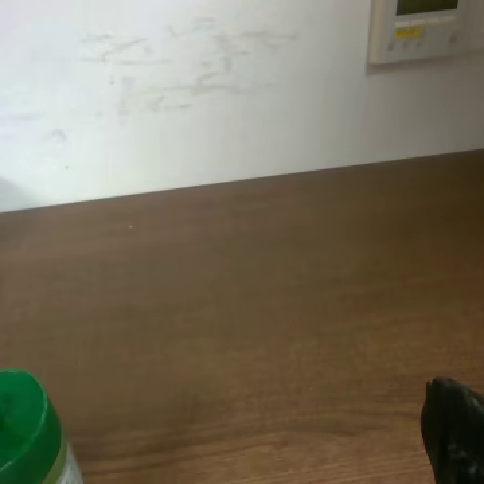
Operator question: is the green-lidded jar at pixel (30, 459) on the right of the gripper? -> Nope.
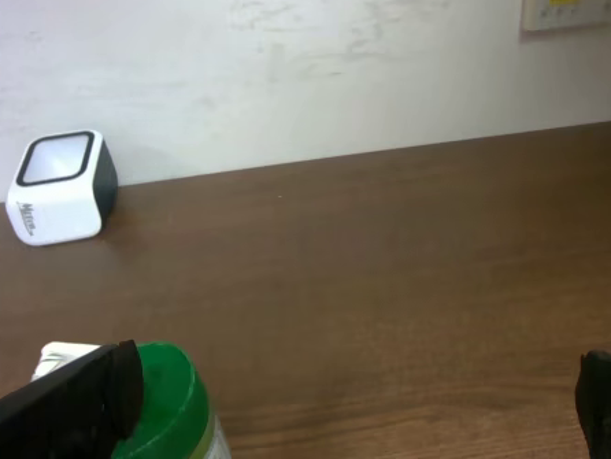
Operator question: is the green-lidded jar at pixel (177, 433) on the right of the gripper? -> Nope.
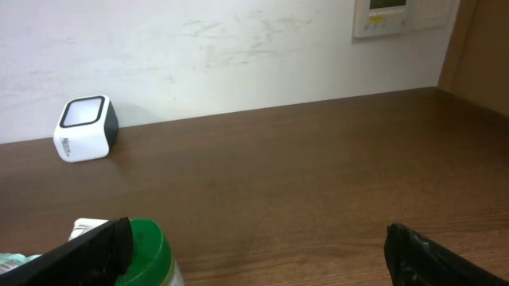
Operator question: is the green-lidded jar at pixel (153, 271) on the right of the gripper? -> Nope.
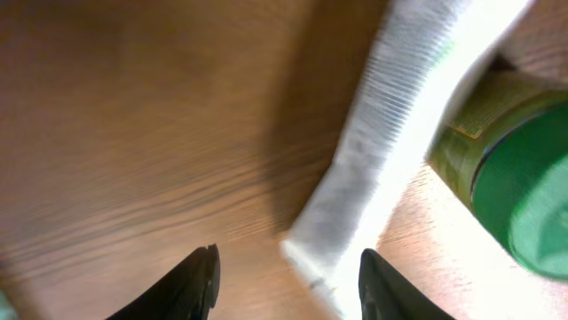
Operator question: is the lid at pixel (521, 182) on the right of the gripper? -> Yep.
